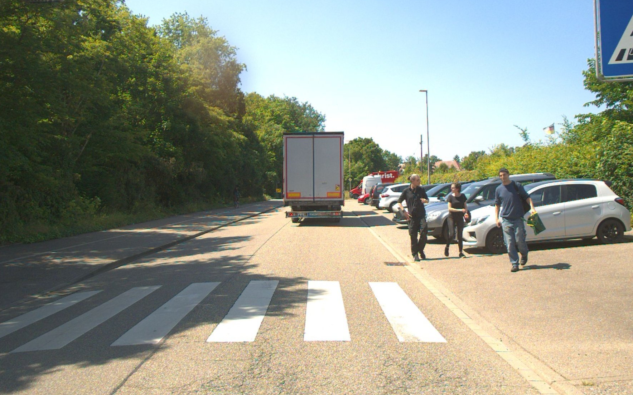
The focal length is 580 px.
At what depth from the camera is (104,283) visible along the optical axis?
1088 centimetres

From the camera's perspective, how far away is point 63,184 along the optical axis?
79.3ft

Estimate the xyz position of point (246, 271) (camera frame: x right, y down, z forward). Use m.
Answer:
(-1.35, 1.36, 11.21)

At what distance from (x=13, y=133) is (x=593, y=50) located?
58.8ft

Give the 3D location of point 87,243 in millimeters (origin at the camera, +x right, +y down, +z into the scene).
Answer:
(-7093, 1368, 18022)

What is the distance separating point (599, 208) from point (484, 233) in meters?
2.58

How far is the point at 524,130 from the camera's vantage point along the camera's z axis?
88.4 ft

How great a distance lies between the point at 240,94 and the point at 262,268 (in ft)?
206

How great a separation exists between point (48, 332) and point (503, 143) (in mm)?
26952

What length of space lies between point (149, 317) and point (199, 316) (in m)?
0.61

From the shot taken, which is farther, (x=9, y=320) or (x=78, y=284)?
(x=78, y=284)

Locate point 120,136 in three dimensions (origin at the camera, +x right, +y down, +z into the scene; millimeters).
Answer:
(-9805, -2924, 29014)

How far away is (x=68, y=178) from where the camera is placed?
26.5m

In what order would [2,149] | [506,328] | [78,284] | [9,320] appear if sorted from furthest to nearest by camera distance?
[2,149] → [78,284] → [9,320] → [506,328]

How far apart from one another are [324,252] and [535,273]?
584cm

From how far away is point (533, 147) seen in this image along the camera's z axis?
26.0 metres

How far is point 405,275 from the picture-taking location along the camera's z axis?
10746 millimetres

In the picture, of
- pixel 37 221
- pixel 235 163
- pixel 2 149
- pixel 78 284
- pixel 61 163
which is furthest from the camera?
pixel 235 163

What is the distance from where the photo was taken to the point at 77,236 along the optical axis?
21091 mm

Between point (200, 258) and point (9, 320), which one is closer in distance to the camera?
point (9, 320)

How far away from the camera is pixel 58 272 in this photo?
12078 millimetres

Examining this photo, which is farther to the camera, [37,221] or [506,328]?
[37,221]

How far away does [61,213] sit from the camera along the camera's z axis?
2162 cm
